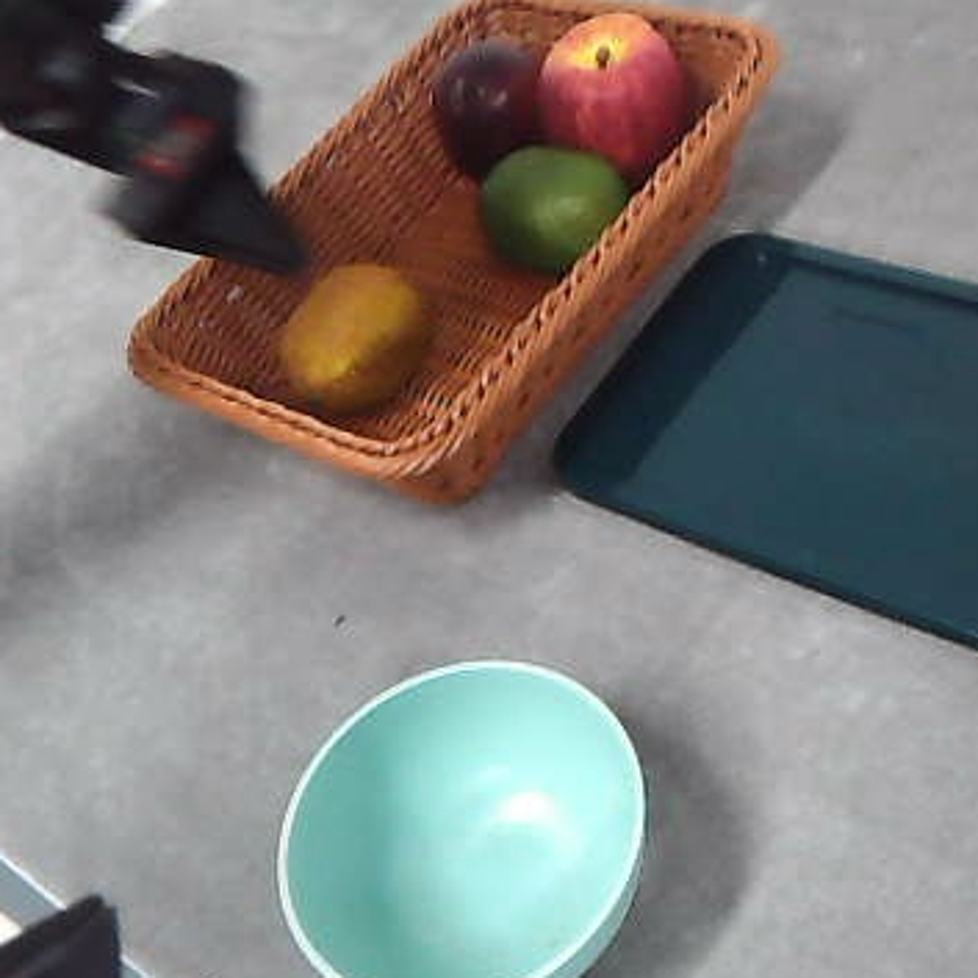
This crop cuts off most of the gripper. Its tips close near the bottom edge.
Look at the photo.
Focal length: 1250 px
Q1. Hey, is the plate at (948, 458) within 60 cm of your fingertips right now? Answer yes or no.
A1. yes

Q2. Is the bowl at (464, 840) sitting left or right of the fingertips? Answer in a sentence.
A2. The lateral correction needed for the bowl is to the left.

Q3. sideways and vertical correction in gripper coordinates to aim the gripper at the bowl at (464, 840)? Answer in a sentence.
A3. To line the gripper up with the bowl at (464, 840) in its own frame, it should move 4.0 cm left and 15.5 cm down.

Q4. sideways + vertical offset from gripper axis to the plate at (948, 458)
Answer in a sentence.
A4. Aligning the claw with the plate at (948, 458) in gripper coordinates takes 14.5 cm right and 4.1 cm down.

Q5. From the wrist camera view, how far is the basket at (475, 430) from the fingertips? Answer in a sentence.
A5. The basket sits 38.1 cm from the gripper's fingertips.

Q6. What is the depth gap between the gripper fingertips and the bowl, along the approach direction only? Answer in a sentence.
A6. Along where the gripper points, the separation between its tips and the bowl is 28.0 cm.

